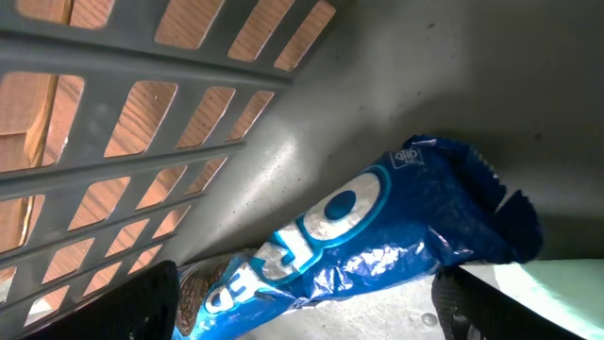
Q1. Give the end-effector-frame move to the basket located at (142, 161), all three parts. Answer in inches. Round it. Digits only. Count right and up and forward as positive.
A1. -2, +1, +1

Q2. Does aligning the hand with the blue packet located at (359, 235) involve moving right? Answer yes or no.
A2. Yes

